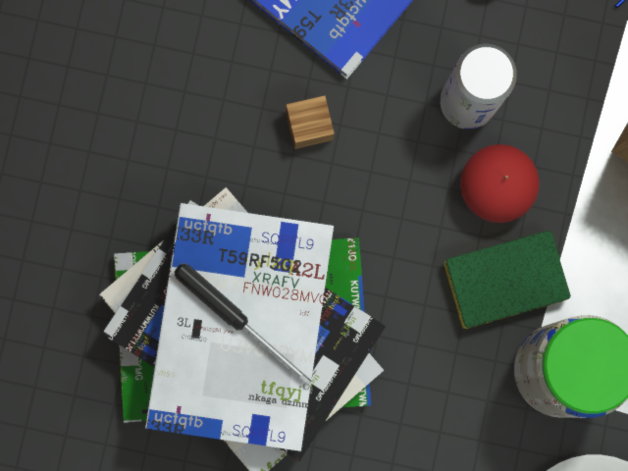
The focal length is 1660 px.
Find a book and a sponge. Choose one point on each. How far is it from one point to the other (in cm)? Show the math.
Book: pixel (225, 360), depth: about 144.1 cm
Sponge: pixel (506, 279), depth: about 151.3 cm
Gap in the image plane: about 26.3 cm
Depth gap = 151.3 - 144.1 = 7.2 cm
Straight-line distance = sqrt(gap in the image plane^2 + depth gap^2) = sqrt(26.3^2 + 7.2^2) = 27.3 cm
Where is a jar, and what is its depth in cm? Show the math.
Location: (574, 367)
Edge pixels: (571, 317), (571, 417)
Size in the image = 417 - 317 = 100 px
True size: about 8.4 cm
Distance = focal length * true size / size in the image = 1660 * 8.4 / 100 = 139.4 cm
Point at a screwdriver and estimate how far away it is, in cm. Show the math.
Location: (228, 311)
Edge pixels: (177, 267), (309, 383)
Size in the image = sqrt((309 - 177)^2 + (383 - 267)^2) = 176 px
True size: about 15.2 cm
Distance = focal length * true size / size in the image = 1660 * 15.2 / 176 = 143.4 cm
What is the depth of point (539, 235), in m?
1.518
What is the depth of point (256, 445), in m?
1.476
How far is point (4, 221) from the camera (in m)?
1.530
